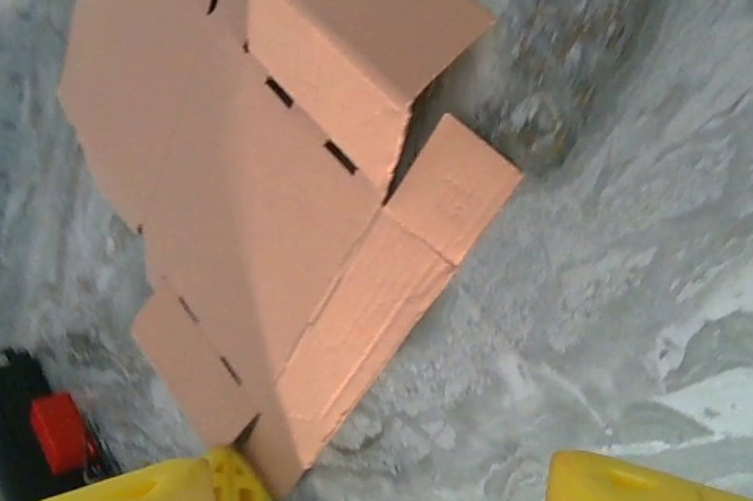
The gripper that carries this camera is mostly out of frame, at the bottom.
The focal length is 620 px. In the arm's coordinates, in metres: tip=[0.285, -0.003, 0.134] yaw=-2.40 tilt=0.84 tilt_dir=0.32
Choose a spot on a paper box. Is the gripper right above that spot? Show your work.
Paper box: at (241, 126)
Spot straight below the gripper: (676, 331)
Gap right in the picture ≈ -0.196 m
Gap up in the picture ≈ 0.071 m
Picture right, in the arm's axes = (cos(yaw), sin(yaw)) = (cos(-2.40), sin(-2.40)) = (-0.737, -0.675)
Picture up, in the arm's axes = (-sin(yaw), cos(yaw)) = (0.675, -0.737)
Move = gap right * picture right + gap up * picture up = -0.196 * (-0.737, -0.675) + 0.071 * (0.675, -0.737) = (0.192, 0.080) m
Goal = tip + move = (0.285, -0.003) + (0.192, 0.080) = (0.477, 0.077) m
Distance to move = sqrt(0.192^2 + 0.080^2) = 0.208 m
Lined up (within 0.02 m)? 0.208 >= 0.02, so no
